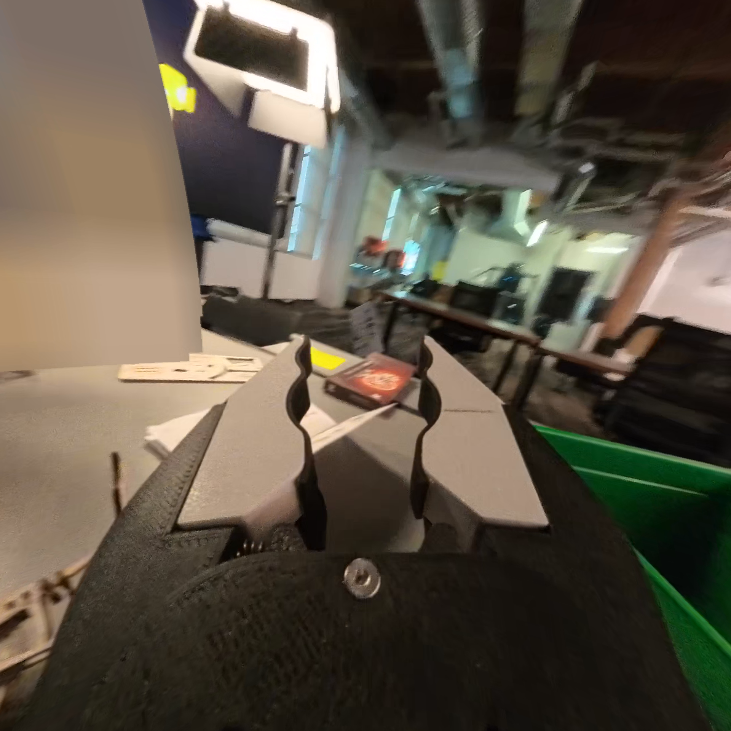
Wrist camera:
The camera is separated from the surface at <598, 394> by 424 cm.
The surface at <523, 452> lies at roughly 8 cm from the camera.
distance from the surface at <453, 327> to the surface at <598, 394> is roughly 281 cm
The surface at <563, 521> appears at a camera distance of 6 cm.
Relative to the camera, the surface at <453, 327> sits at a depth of 294 cm.
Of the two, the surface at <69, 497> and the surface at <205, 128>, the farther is the surface at <205, 128>.
